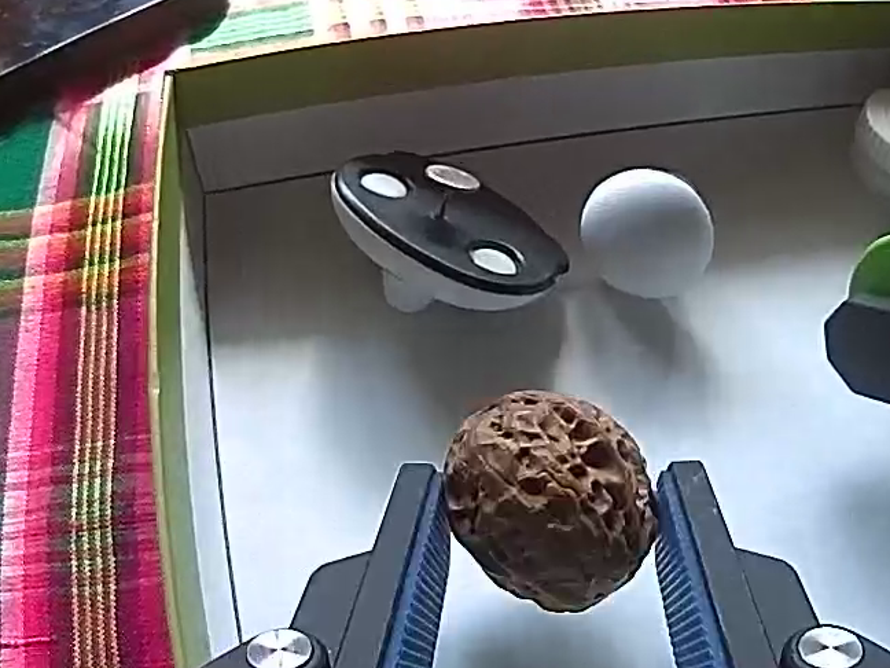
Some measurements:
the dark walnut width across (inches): 1.1
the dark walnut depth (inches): 4.2
